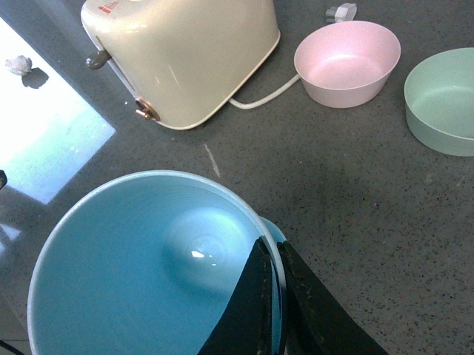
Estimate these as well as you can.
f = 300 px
Do you know how wide the pink bowl @ 347,62 is?
Approx. 11.4 centimetres.
What distance separates the green bowl @ 444,100 from the pink bowl @ 347,62?
Approx. 12.2 centimetres.
Of the green bowl @ 444,100 and the held cup, which is a longer way from the camera?
The green bowl.
Find the depth of the pink bowl @ 347,62.
Approx. 38.0 centimetres.
